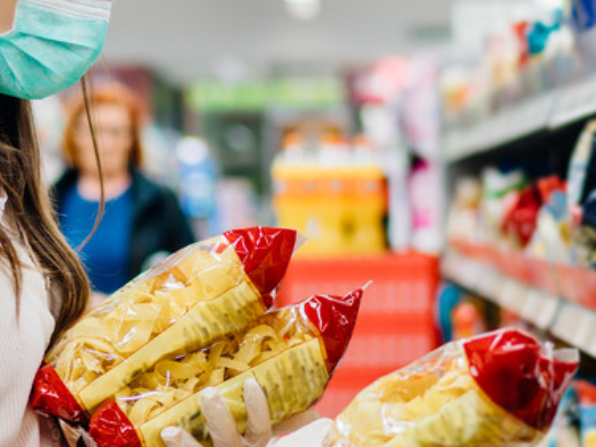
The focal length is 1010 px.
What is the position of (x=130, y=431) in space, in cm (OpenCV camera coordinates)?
(-19, 24, 115)

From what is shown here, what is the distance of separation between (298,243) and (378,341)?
7.04 feet

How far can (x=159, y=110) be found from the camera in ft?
56.6

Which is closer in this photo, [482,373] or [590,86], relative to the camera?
[482,373]

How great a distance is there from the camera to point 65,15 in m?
1.19

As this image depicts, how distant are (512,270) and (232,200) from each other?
1184cm

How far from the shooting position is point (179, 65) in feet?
51.7

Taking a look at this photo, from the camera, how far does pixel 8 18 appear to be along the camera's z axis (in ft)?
3.84

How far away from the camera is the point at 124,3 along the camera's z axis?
12.6 meters

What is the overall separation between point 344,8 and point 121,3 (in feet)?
10.1

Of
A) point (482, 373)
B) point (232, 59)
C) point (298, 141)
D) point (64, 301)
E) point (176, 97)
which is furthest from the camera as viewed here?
point (176, 97)

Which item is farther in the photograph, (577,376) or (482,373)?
(577,376)

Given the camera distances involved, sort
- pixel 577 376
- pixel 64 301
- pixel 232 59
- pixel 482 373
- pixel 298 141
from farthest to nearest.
pixel 232 59 → pixel 298 141 → pixel 577 376 → pixel 64 301 → pixel 482 373

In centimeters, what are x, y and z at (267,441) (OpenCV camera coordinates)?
(-4, 26, 121)

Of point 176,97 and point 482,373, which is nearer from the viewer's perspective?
point 482,373

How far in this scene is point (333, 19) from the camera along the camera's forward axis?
1388 cm

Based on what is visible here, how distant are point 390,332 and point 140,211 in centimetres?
110

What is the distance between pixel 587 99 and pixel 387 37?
41.5 feet

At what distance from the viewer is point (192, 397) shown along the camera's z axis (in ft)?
3.89

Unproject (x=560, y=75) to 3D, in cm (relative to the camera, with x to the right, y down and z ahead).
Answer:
(53, -30, 210)

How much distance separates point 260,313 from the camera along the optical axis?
128cm

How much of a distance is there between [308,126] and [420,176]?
18.7ft

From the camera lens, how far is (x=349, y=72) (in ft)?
52.1
